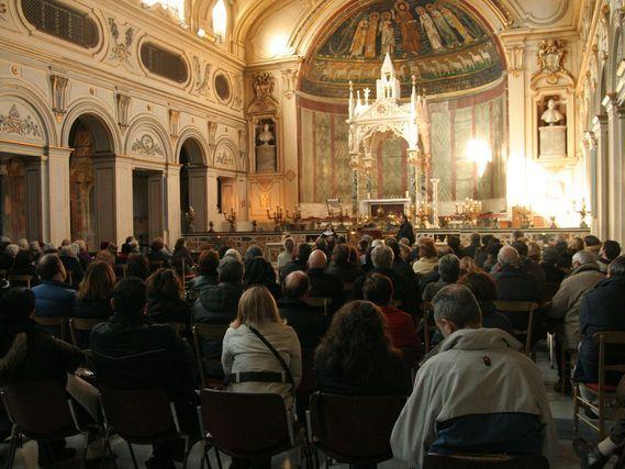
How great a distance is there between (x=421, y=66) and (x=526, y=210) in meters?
7.86

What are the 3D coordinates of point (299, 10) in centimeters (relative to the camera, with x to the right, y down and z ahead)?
(-50, -851, 2312)

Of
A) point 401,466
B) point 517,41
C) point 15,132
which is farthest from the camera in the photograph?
point 517,41

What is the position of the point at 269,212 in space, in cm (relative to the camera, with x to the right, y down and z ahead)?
(-167, -85, 2359)

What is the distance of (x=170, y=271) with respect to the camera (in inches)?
206

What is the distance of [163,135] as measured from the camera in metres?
18.8

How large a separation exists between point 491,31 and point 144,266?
17971 mm

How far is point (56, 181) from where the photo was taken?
1470 centimetres

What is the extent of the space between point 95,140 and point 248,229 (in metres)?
7.95

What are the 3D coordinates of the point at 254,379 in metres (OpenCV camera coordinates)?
(-0.35, 0.88, 3.70)

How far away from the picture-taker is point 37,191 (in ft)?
47.3

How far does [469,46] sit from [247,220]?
10.7 metres

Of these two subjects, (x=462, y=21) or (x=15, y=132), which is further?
(x=462, y=21)

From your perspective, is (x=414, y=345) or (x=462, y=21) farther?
(x=462, y=21)

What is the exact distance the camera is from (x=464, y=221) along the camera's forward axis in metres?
21.0

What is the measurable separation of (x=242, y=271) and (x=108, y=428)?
1845 millimetres

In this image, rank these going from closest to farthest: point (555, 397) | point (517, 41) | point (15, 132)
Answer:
point (555, 397) < point (15, 132) < point (517, 41)

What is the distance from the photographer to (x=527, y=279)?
6121mm

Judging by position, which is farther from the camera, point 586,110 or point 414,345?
point 586,110

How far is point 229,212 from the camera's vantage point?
2328cm

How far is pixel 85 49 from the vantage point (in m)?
15.6

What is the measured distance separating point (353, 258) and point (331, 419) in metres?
5.02

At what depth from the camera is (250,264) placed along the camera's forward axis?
5957 mm
